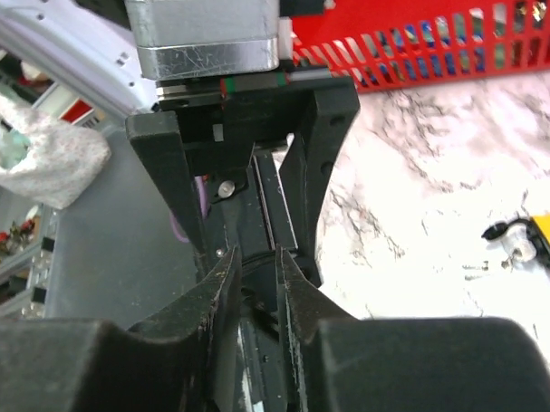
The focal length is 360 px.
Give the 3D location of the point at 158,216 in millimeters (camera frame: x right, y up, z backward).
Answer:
(-202, -19, -614)

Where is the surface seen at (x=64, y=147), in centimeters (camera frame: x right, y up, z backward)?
(-41.6, 11.7, -69.6)

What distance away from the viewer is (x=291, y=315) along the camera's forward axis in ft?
0.266

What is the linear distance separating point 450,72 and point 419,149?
3.71 inches

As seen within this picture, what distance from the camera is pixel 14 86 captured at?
7.353 ft

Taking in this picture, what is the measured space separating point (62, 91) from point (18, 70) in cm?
65.1

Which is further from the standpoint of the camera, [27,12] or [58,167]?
[58,167]

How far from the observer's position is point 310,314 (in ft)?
0.263

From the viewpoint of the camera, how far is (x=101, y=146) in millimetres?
761

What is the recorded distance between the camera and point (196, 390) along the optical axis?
0.066 meters

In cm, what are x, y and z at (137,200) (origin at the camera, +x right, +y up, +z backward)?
(-26.0, 1.0, -66.9)

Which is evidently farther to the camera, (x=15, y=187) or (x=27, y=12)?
(x=15, y=187)

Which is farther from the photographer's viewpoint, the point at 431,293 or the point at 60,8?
the point at 60,8

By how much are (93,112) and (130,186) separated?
4.717 ft

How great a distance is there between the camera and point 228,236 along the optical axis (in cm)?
51.2

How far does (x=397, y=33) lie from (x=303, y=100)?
277 millimetres

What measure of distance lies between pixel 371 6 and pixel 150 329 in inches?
14.41

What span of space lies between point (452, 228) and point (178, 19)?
34.4 cm

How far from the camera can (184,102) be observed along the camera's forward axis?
0.158 m

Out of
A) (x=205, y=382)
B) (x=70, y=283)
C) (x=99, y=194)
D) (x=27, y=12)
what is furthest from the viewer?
(x=99, y=194)

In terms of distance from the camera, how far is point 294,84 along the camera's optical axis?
0.157 metres

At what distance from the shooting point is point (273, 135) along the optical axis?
7.71 inches

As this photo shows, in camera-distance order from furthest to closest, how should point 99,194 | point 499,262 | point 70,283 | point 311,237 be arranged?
point 99,194 > point 70,283 > point 499,262 > point 311,237
